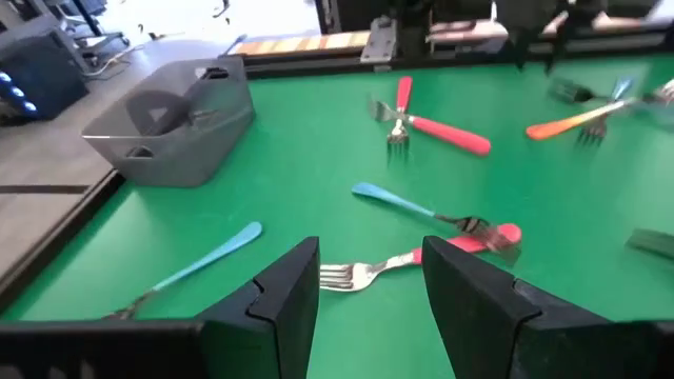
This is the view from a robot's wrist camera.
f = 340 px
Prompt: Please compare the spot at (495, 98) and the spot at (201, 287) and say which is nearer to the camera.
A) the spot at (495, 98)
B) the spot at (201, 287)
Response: B

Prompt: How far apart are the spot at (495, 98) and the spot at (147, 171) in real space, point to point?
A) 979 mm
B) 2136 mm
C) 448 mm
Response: C

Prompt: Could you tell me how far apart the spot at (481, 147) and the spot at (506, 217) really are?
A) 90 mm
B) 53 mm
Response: A

